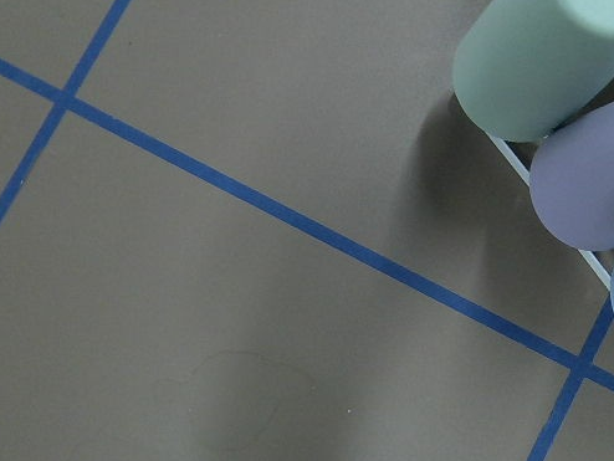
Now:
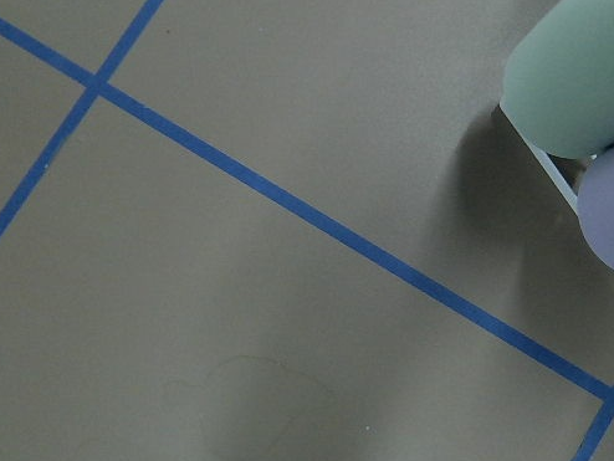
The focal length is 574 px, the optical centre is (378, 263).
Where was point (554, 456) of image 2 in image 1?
[527, 425]
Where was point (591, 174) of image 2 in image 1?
[540, 156]
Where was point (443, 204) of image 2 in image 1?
[407, 193]
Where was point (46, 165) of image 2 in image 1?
[22, 181]
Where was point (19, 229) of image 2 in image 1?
[0, 244]
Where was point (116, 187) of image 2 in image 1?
[91, 197]
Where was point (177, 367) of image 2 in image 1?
[163, 366]
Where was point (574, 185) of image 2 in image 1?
[530, 168]
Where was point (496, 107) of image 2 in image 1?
[452, 96]
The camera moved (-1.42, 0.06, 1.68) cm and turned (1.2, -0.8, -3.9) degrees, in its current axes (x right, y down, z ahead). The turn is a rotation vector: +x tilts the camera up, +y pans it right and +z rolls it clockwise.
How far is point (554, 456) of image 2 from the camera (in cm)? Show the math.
Match in image 1: (527, 425)
Lens distortion: small
Without the rotation = (527, 425) rotated by (-1.2, 0.8, 3.9) degrees = (525, 449)
Shift in x = 525 - 554 = -29 px
Pixels from centre = 525 - 378 = 147 px
Depth = (focal length * move right - pixels from centre * move ahead) / shift = (574 * (-1.42) - 147 * 1.68) / (-29) = (-815.08 - 246.96) / (-29) = -1062.04 / (-29) = 36.6 cm
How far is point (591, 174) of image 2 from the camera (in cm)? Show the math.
Match in image 1: (540, 156)
Lens distortion: small
Without the rotation = (540, 156) rotated by (-1.2, 0.8, 3.9) degrees = (555, 179)
Shift in x = 555 - 591 = -36 px
Pixels from centre = 555 - 378 = 177 px
Depth = (focal length * move right - pixels from centre * move ahead) / shift = (574 * (-1.42) - 177 * 1.68) / (-36) = (-815.08 - 297.36) / (-36) = -1112.44 / (-36) = 30.9 cm
